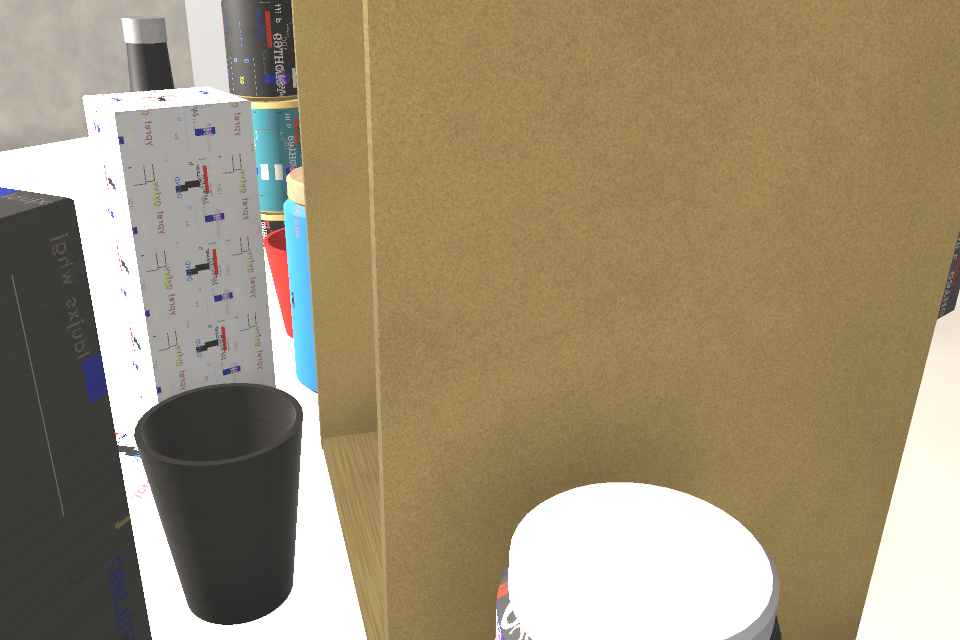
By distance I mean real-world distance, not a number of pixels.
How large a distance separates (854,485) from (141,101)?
42.4cm

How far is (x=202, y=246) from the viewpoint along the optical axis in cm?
51.3

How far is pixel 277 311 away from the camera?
0.712m

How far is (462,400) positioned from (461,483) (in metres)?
0.031

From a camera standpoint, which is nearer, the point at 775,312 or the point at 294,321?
the point at 775,312

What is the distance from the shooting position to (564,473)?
29.3 centimetres

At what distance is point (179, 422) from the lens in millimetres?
389

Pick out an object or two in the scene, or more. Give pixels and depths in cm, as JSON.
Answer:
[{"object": "box", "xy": [183, 237], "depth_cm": 50.4}]

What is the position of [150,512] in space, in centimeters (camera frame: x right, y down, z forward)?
(-17.7, 10.4, 45.7)

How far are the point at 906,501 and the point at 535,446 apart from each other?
30.1 cm

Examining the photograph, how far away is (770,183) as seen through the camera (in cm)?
27.1

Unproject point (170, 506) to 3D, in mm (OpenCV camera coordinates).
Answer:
(-128, 77, 352)

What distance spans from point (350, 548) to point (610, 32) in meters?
0.285

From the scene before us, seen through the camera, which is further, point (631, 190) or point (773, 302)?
point (773, 302)

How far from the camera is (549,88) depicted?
9.36 inches

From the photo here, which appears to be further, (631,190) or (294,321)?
(294,321)

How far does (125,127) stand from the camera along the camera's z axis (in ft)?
1.523

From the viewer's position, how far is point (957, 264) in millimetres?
709
